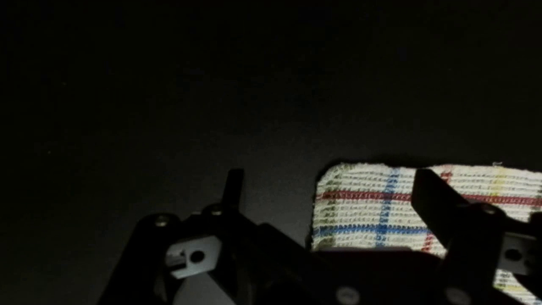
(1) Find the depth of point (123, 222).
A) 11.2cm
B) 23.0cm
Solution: B
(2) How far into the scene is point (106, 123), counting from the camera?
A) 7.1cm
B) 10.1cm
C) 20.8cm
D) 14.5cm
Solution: C
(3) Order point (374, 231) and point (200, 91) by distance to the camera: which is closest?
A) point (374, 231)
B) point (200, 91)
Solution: B
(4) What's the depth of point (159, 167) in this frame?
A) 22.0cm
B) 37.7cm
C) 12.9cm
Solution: A
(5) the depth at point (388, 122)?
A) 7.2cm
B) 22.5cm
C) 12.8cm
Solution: B
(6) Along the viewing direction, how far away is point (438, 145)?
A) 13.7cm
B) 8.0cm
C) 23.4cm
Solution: C
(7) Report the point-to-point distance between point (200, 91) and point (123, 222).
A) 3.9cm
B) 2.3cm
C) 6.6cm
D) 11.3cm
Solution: D
